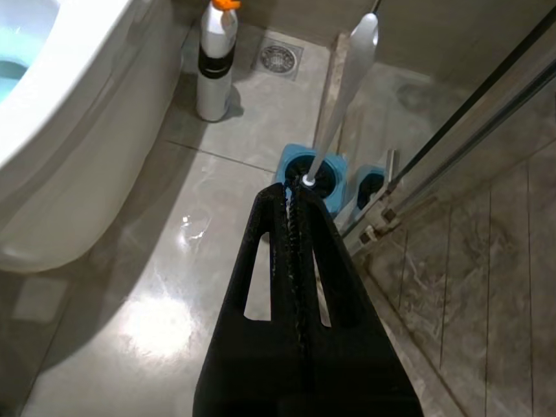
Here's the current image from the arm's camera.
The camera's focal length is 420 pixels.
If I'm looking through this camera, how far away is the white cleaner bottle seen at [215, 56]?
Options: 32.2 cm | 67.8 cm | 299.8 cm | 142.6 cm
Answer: 67.8 cm
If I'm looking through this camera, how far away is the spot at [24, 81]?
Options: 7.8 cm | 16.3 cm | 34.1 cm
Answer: 34.1 cm
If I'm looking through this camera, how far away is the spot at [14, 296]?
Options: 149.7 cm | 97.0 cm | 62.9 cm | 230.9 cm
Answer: 62.9 cm
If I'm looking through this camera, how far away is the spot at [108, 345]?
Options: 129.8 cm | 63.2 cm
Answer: 63.2 cm
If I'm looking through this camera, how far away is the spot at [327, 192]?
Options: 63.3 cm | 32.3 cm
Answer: 63.3 cm
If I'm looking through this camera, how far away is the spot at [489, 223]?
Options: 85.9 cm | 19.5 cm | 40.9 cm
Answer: 85.9 cm
